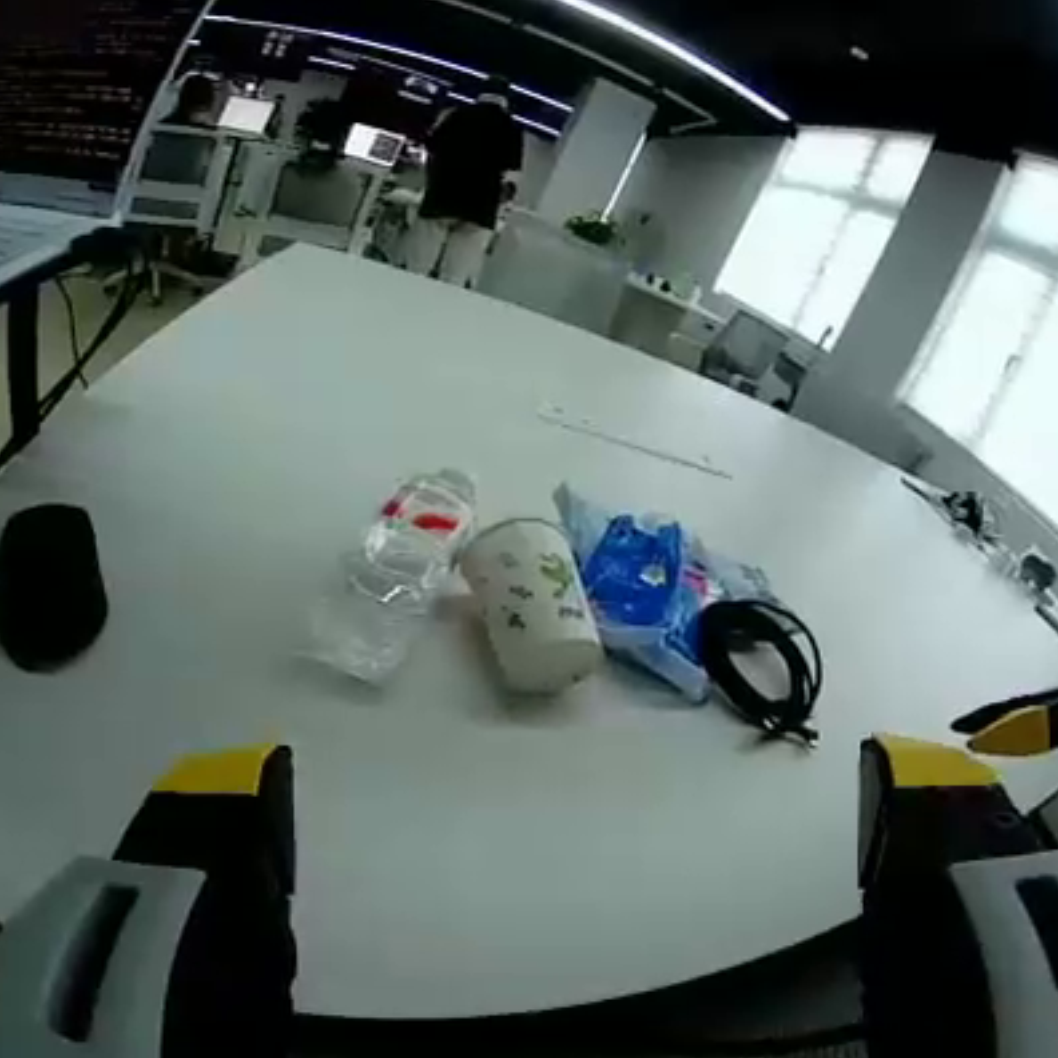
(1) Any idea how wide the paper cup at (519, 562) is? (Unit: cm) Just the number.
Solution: 5.2
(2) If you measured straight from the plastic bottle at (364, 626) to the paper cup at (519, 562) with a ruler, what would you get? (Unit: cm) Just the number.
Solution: 8.9
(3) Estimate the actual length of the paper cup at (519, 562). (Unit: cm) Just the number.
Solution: 9.7
